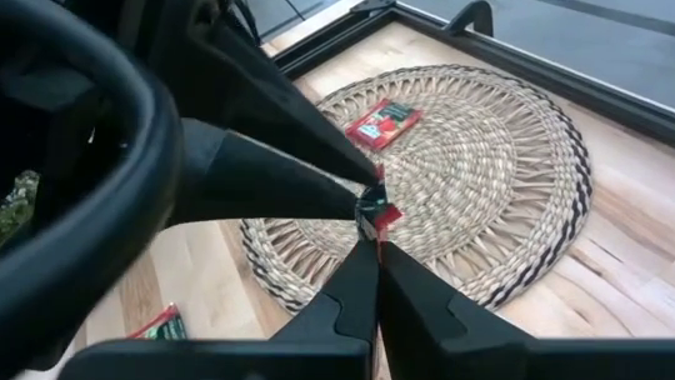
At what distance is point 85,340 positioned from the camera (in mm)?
418

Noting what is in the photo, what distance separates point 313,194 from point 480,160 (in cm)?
31.5

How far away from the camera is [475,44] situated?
525mm

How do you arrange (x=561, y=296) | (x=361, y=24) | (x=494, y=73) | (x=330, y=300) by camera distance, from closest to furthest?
(x=330, y=300) → (x=561, y=296) → (x=494, y=73) → (x=361, y=24)

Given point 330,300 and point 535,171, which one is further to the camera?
point 535,171

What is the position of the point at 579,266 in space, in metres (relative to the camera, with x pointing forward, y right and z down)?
(0.318, 0.189, 0.060)

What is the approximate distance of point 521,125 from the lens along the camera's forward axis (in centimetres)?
42.4

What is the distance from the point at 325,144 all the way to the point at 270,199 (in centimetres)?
2.6

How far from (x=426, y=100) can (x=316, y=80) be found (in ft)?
0.615

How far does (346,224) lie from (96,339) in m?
0.284

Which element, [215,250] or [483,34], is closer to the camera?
[215,250]

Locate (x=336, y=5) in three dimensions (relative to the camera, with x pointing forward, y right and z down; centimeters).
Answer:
(72.9, -0.1, -33.3)

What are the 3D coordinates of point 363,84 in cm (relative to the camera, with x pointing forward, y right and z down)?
(56.1, 3.5, -14.6)

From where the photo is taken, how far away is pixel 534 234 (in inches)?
13.48

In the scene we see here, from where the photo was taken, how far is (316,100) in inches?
22.61

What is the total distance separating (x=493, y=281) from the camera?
0.327 meters

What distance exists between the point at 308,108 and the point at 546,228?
0.288 metres

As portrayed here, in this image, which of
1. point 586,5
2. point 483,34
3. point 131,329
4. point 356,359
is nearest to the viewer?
point 356,359

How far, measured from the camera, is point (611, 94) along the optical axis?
400mm

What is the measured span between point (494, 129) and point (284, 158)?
34.6 cm

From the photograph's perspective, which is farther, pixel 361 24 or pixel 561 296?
pixel 361 24

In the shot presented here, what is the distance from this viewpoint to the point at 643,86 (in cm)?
160.7

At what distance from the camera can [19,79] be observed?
0.090 metres
